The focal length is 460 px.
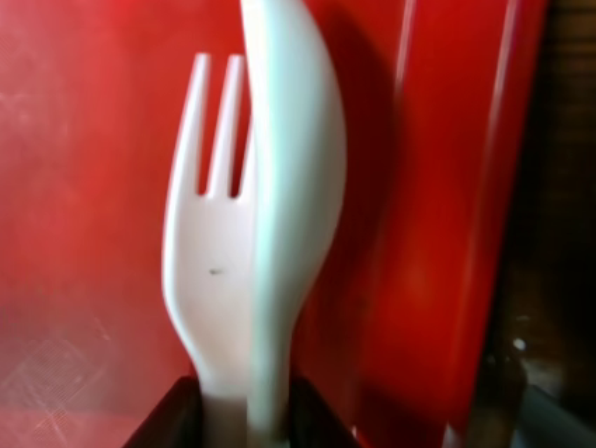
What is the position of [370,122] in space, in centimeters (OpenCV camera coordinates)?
(1.3, -1.9, 8.8)

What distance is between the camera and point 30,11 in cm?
7.9

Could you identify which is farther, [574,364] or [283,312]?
[574,364]

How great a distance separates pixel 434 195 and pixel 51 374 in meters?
0.09

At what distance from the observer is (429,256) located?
86mm

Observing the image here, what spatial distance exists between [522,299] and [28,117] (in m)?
0.10

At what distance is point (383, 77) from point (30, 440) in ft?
0.36

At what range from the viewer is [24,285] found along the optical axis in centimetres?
8.9

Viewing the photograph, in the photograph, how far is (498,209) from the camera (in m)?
0.08

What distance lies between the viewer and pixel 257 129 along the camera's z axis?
0.238 feet

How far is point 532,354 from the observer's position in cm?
10.1

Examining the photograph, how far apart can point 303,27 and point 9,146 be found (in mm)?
61

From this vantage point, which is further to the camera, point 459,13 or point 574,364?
point 574,364

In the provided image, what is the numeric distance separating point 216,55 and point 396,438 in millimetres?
83

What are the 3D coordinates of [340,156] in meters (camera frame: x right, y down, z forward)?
(0.006, -0.011, 0.075)

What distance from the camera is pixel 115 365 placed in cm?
9.4

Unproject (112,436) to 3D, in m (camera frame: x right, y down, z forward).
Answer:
(-0.042, 0.048, 0.097)

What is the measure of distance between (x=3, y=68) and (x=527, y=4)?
0.09 meters

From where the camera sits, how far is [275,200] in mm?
74

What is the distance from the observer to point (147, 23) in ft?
0.27

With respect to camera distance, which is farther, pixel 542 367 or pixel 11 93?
pixel 542 367
